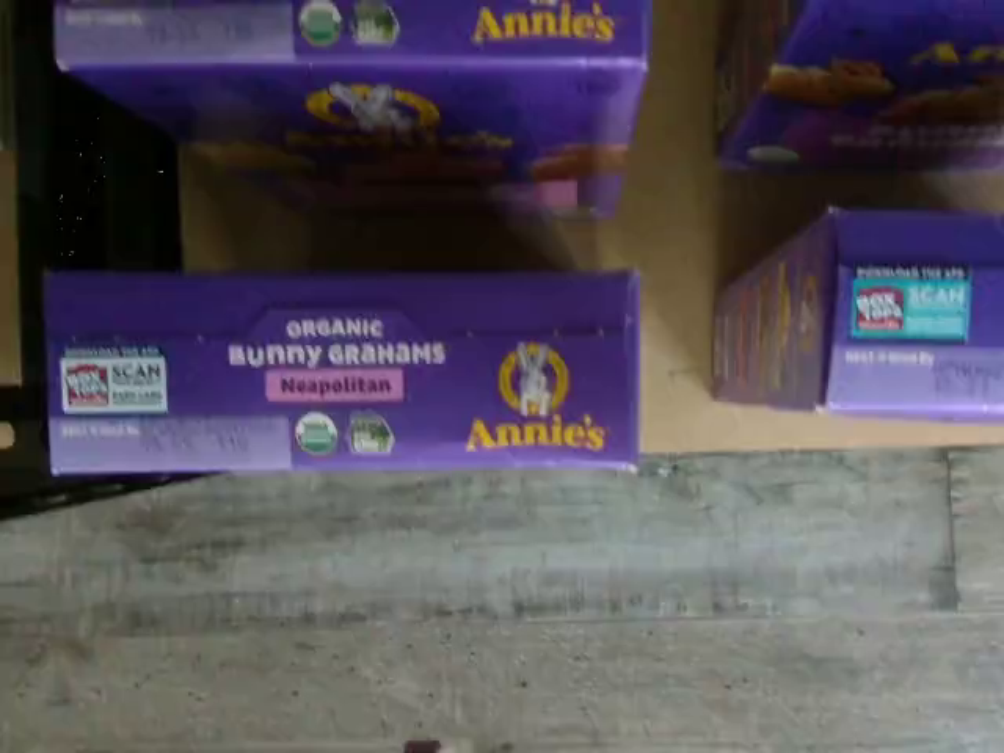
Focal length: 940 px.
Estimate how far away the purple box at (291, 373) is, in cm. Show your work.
True span ≈ 13.4 cm
Edge pixels: (49, 373), (637, 373)
Apparent span = 637 - 49 = 588 px
Distance = focal length · true span / apparent span = 940 · 13.4 / 588 = 21.4 cm
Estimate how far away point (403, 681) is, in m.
0.49
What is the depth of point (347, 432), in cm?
21.4
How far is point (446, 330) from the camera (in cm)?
21.1
